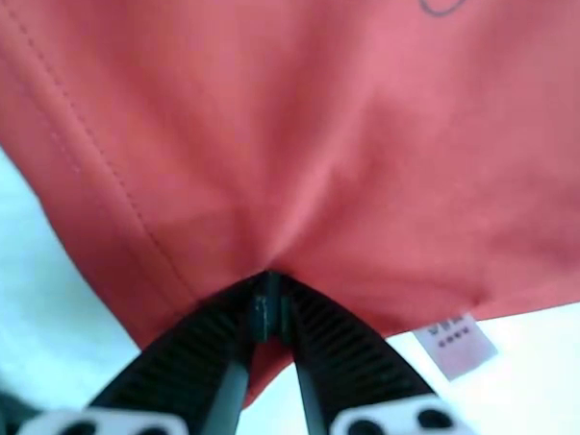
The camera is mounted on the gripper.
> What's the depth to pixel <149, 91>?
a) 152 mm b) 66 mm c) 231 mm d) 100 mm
d
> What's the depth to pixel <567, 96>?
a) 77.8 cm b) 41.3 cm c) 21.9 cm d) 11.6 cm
d
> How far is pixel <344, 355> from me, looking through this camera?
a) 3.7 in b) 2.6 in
a
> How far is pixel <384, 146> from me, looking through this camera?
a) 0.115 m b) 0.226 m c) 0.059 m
a
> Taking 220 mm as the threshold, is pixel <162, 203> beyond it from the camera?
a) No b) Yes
a
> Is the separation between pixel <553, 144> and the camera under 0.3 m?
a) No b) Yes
b
